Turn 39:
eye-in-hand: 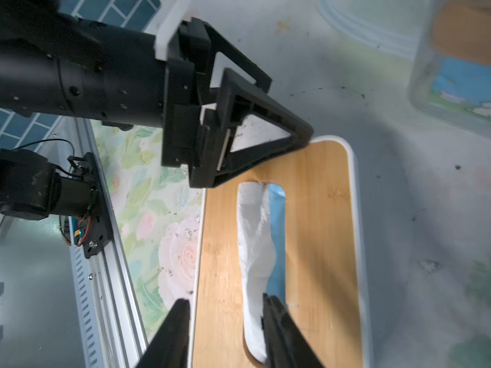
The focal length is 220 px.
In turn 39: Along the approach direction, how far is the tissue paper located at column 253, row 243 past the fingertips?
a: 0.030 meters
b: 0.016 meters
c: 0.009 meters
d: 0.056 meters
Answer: d: 0.056 meters
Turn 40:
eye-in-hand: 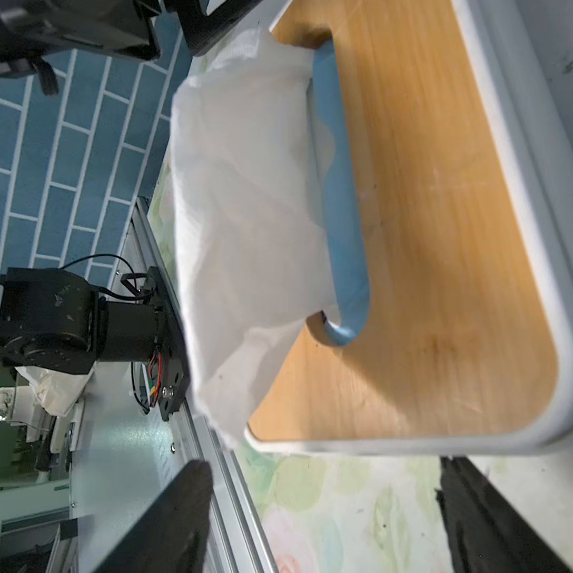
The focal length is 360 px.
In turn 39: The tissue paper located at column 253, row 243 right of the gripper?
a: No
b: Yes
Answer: b: Yes
